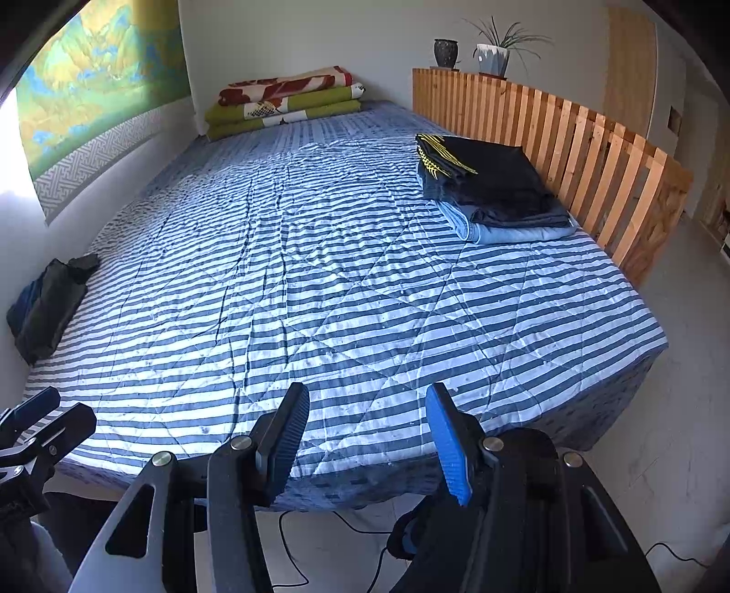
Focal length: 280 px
[INFO] range to point (551, 143): 49.4 cm
[INFO] less depth (the striped blue-and-white quilt at (320, 274) vs point (372, 329)): point (372, 329)
[INFO] nearer to lens (point (302, 85) / the wooden slat rail at (570, 132)): the wooden slat rail at (570, 132)
[INFO] camera-nearest of point (207, 132) and point (315, 163): point (315, 163)
